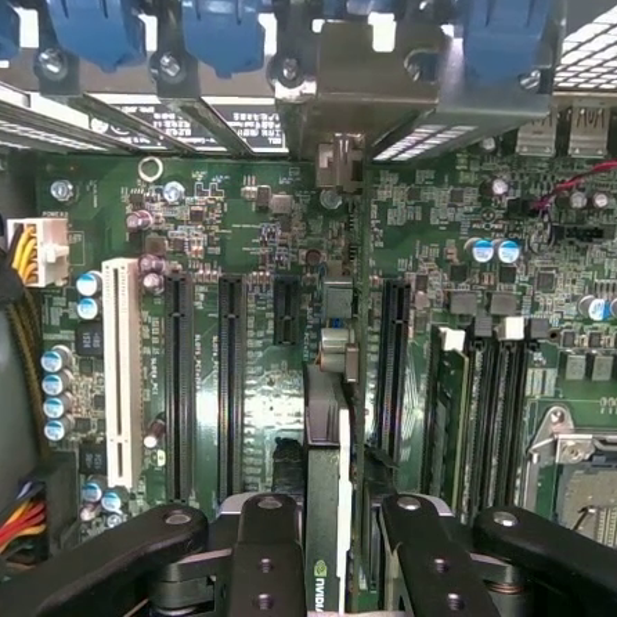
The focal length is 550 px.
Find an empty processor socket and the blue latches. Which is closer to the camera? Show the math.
Empty processor socket: at (614, 484), depth ≈ 21.7 cm
Blue latches: at (85, 15), depth ≈ 7.8 cm
Depths: 7.8 < 21.7
Answer: blue latches
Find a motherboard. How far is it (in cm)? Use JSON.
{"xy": [234, 215], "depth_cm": 20.4}
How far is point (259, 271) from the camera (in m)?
0.207
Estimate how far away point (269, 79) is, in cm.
9.3
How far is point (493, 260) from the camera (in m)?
0.205
